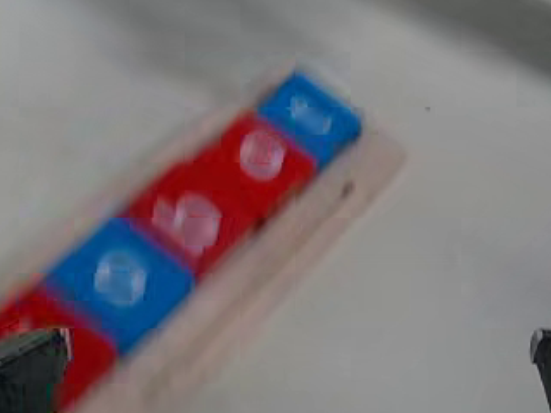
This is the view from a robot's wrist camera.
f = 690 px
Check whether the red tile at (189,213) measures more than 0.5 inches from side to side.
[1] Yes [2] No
1
